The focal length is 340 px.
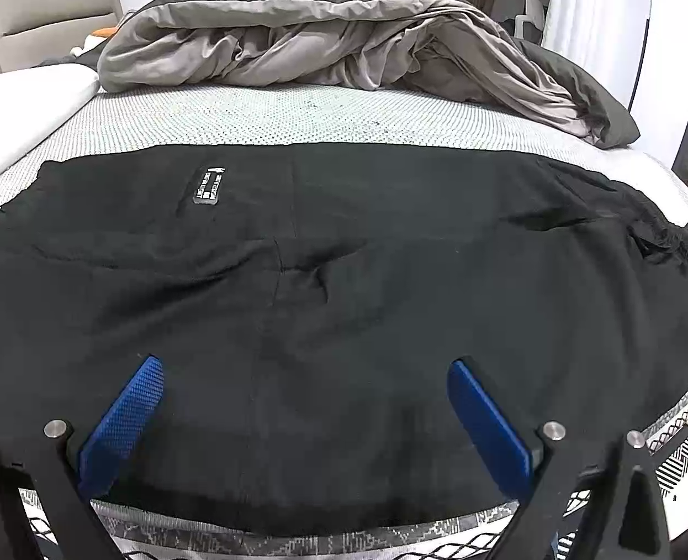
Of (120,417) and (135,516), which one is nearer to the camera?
(120,417)

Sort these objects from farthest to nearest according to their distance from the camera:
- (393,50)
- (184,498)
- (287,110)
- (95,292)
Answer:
(393,50) > (287,110) > (95,292) > (184,498)

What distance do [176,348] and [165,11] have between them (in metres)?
0.682

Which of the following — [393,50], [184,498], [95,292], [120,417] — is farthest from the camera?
[393,50]

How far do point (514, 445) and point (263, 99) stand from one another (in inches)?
25.05

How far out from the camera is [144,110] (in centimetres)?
48.0

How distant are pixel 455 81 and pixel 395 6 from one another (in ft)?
0.882

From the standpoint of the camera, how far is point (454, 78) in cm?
73.8

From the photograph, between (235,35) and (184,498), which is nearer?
(184,498)

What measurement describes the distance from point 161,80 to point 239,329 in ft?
2.210

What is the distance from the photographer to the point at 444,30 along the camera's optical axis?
0.592m

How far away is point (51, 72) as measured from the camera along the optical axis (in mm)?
454

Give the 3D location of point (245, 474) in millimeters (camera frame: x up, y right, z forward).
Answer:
(-89, -42, 133)

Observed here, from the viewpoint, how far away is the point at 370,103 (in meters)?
0.601

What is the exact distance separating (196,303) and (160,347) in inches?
1.40

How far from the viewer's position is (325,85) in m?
0.675

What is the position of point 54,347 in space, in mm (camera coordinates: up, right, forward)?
(-44, -169, 147)

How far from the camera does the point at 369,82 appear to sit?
0.715m

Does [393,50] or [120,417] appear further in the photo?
[393,50]

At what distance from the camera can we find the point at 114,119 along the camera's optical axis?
44.9cm

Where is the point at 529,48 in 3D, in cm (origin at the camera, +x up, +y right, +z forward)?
(69.2, 60.1, 76.7)

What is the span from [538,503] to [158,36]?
82.0 cm

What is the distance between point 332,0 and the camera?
0.521 m
